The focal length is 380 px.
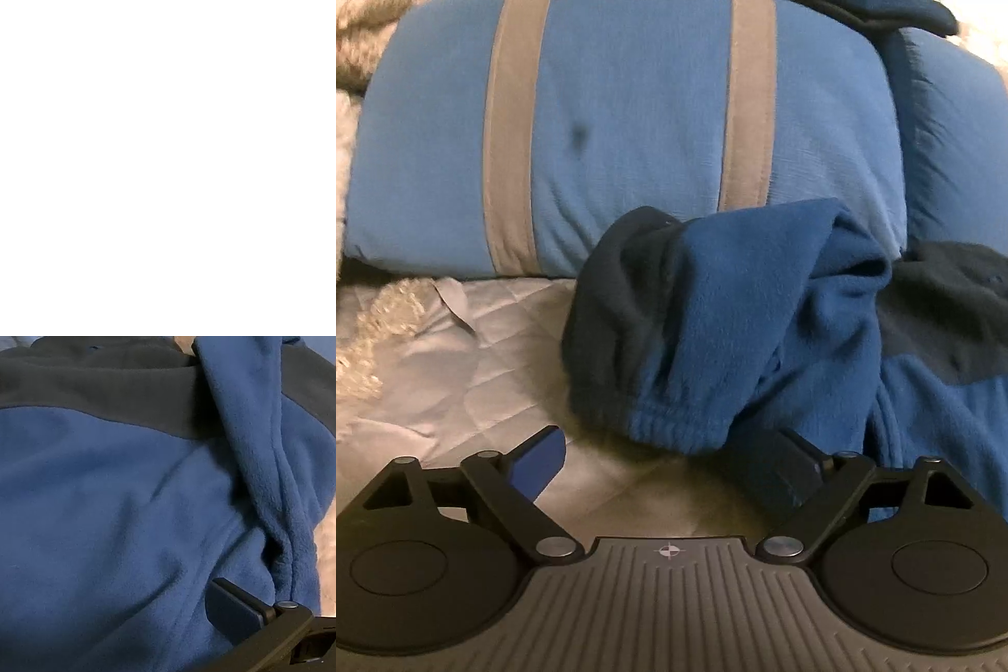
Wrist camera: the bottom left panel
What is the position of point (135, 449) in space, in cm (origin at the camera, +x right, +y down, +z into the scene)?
(-2.9, -4.9, 33.9)

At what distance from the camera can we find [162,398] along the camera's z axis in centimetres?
36.3

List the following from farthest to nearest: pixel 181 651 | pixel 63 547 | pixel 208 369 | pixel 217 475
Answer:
pixel 208 369, pixel 217 475, pixel 63 547, pixel 181 651

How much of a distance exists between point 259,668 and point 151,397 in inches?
12.81

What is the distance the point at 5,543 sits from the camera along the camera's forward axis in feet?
0.84

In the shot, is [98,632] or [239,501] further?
[239,501]

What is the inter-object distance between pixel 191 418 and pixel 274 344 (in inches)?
4.84

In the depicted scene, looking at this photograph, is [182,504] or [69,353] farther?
[69,353]

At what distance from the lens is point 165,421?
1.180 ft

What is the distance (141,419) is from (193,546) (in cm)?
15.7

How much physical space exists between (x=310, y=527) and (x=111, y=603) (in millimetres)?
140

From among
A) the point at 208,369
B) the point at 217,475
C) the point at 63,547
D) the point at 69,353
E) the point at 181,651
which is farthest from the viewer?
the point at 69,353

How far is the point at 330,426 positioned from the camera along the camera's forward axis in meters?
0.31

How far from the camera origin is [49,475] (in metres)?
0.31

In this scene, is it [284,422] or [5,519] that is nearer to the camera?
[5,519]

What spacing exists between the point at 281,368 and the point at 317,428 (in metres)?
0.08

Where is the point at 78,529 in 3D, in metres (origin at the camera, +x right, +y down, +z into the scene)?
(-0.064, 0.019, 0.269)

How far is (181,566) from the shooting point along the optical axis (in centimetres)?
24.1

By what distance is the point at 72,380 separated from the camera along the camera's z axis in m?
0.36

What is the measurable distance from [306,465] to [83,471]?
187mm

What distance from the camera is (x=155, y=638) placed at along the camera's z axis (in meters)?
0.20

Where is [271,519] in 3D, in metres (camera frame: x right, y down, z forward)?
(0.072, 0.011, 0.259)

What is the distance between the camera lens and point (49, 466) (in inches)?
12.43
